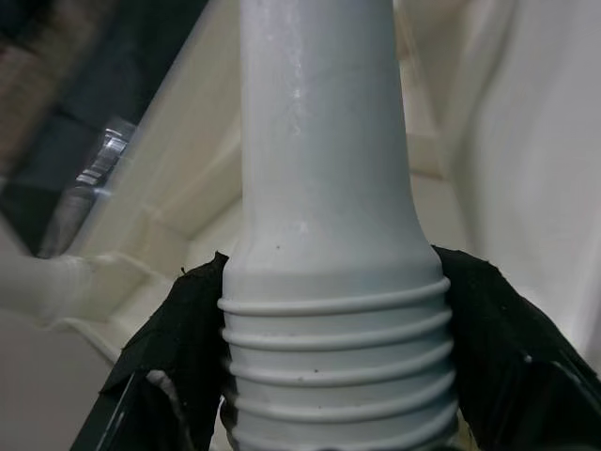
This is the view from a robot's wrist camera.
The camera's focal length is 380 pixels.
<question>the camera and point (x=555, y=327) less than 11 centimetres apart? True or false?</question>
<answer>true</answer>
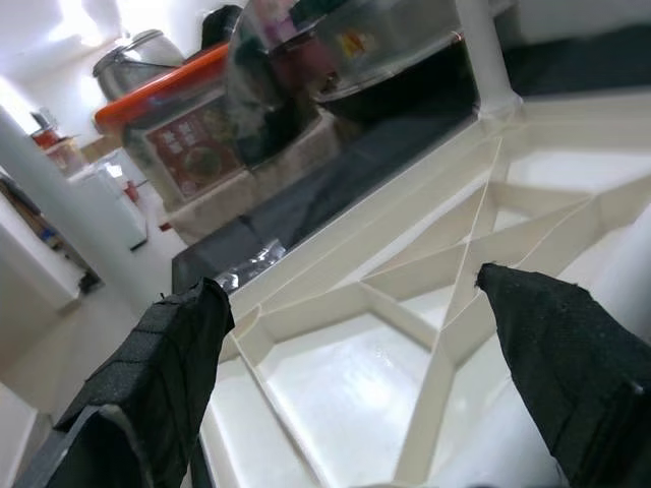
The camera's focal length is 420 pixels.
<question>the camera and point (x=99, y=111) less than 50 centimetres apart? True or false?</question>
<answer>false</answer>
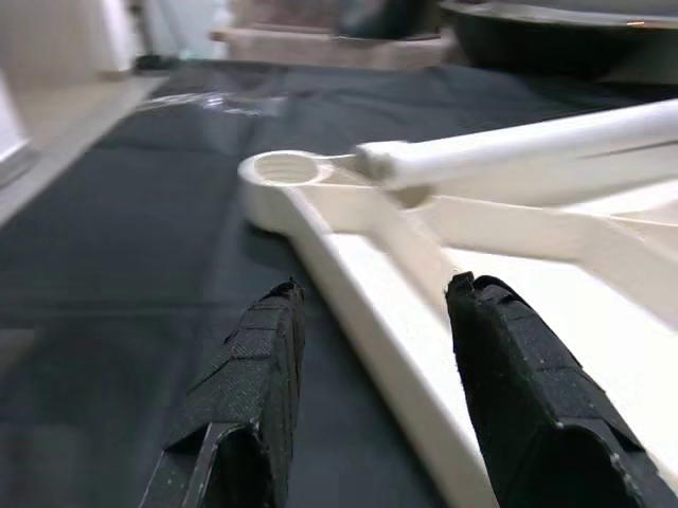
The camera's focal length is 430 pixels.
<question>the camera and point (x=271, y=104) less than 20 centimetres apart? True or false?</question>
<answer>false</answer>
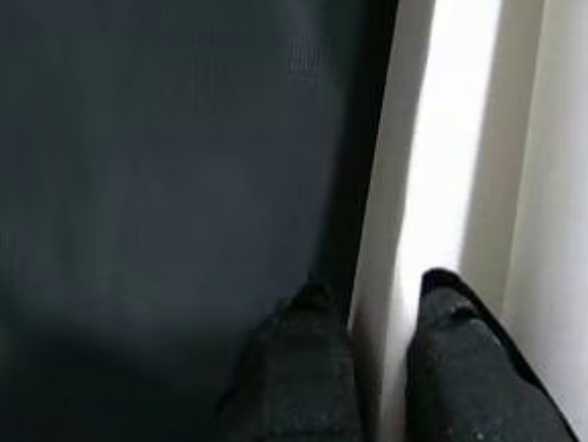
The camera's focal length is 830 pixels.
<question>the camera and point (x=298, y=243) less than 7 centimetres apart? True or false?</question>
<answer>false</answer>
